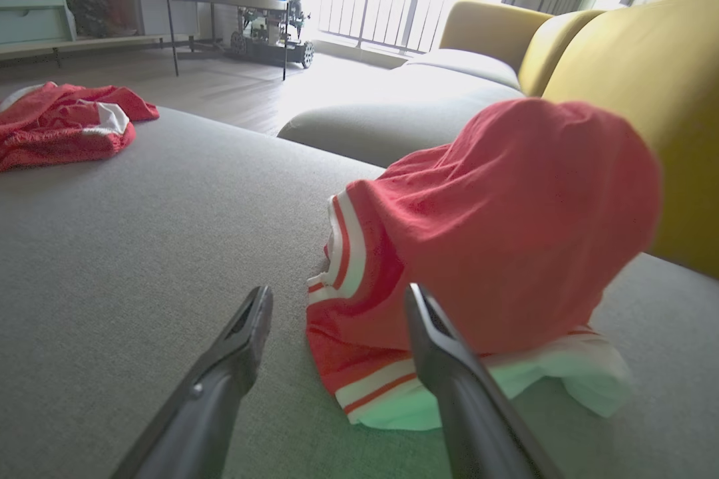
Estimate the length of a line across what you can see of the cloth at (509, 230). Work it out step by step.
True size ~ 17.1 cm
Opposite edges: (309, 341), (651, 153)
Size in the image = sqrt((651 - 309)**2 + (341 - 153)**2) = 390 px
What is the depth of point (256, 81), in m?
2.184
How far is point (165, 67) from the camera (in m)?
2.176
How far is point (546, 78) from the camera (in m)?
1.288
